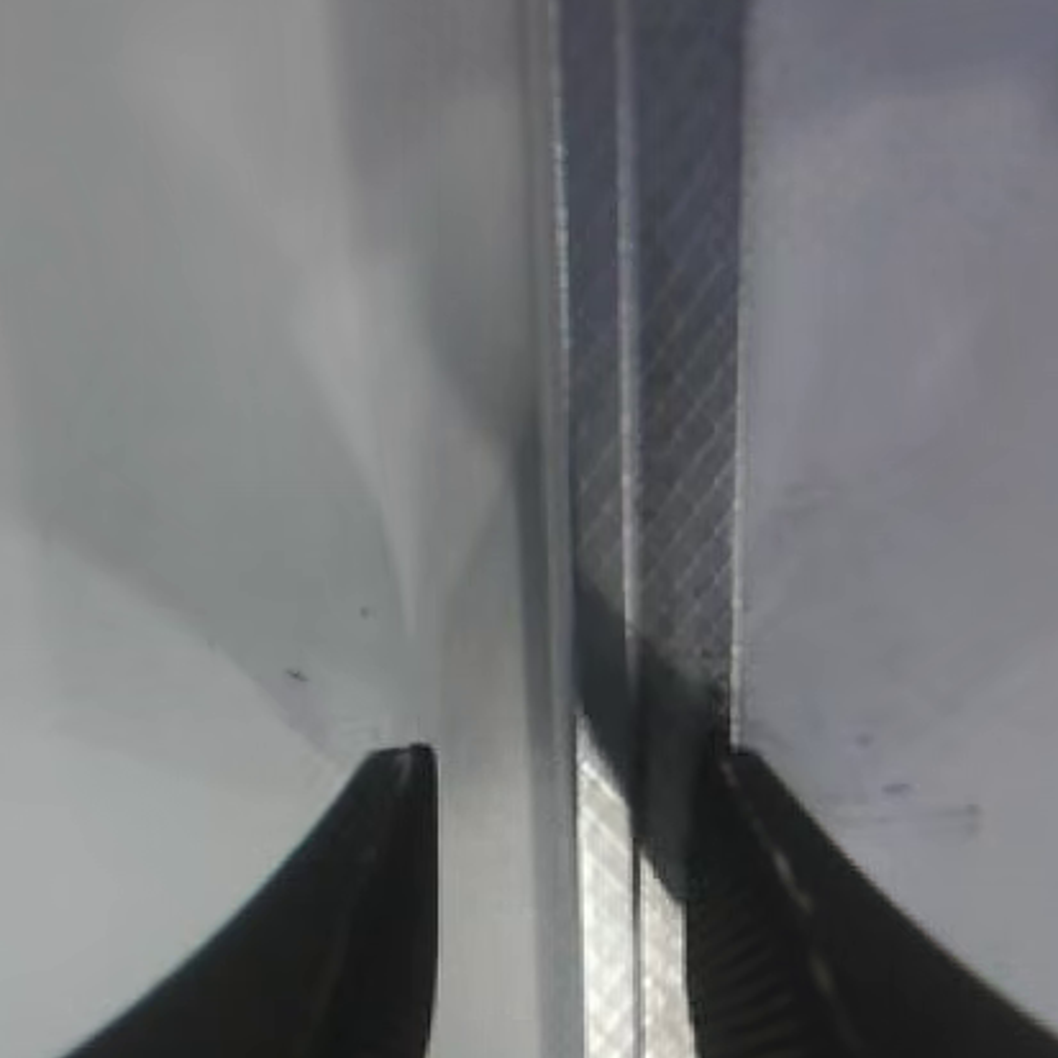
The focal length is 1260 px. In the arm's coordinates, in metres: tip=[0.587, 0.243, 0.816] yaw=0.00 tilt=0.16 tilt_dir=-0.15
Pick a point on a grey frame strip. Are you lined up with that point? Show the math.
Grey frame strip: at (649, 452)
Going straight down, the gripper lands at: (552, 809)
Gap right in the picture ~ 0.009 m
Gap up in the picture ~ 0.039 m
Picture right, in the arm's axes = (cos(yaw), sin(yaw)) = (cos(0.00), sin(0.00)) = (1.000, 0.000)
Picture up, in the arm's axes = (-sin(yaw), cos(yaw)) = (0.000, 1.000)
Move = gap right * picture right + gap up * picture up = 0.009 * (1.000, 0.000) + 0.039 * (0.000, 1.000) = (0.009, 0.039) m
Target = tip + move = (0.587, 0.243) + (0.009, 0.039) = (0.596, 0.282) m
Length of the move = sqrt(0.009**2 + 0.039**2) = 0.040 m
Lined up (within 0.02 m)? 0.040 >= 0.02, so no
